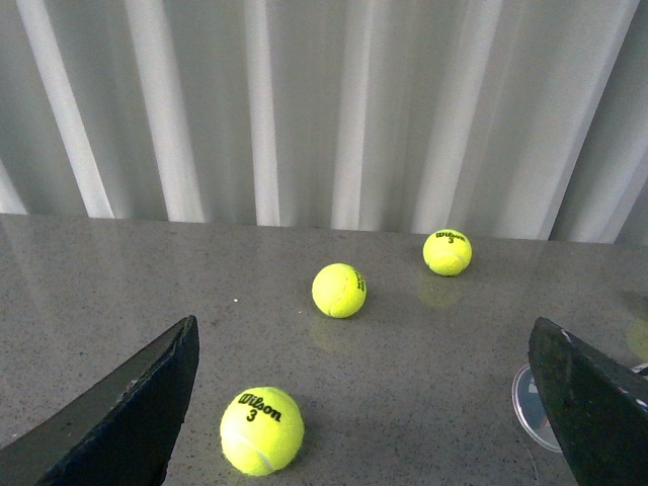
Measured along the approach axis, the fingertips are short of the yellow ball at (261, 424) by 13 centimeters.
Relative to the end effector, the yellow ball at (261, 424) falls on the left.
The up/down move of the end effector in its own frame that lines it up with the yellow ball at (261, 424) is 21 centimeters down.
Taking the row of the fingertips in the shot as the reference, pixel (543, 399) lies below it.
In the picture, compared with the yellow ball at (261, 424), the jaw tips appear higher.
